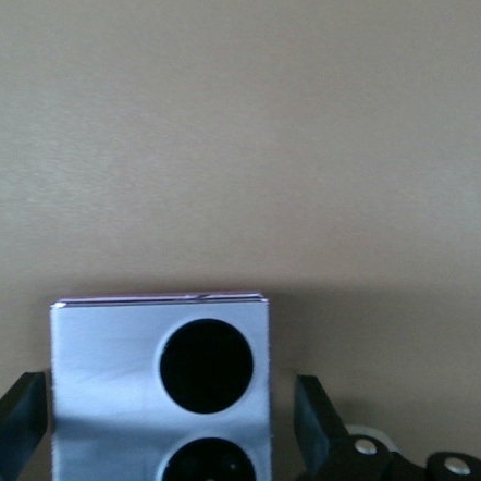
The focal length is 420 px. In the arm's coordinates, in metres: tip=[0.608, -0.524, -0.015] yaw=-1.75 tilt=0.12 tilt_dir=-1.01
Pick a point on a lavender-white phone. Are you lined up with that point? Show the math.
Lavender-white phone: pixel (158, 389)
Spot straight below the gripper: (171, 384)
Offset right in the picture ~ -0.004 m
Offset up in the picture ~ 0.011 m
Picture right, in the arm's axes = (cos(yaw), sin(yaw)) = (cos(-1.75), sin(-1.75)) = (-0.178, -0.984)
Picture up, in the arm's axes = (-sin(yaw), cos(yaw)) = (0.984, -0.178)
Move = offset right * picture right + offset up * picture up = -0.004 * (-0.178, -0.984) + 0.011 * (0.984, -0.178) = (0.012, 0.002) m
Goal = tip + move = (0.608, -0.524) + (0.012, 0.002) = (0.620, -0.522) m
Length of the move = sqrt(0.012**2 + 0.002**2) = 0.012 m
Lined up (within 0.02 m)? 0.012 < 0.02, so yes
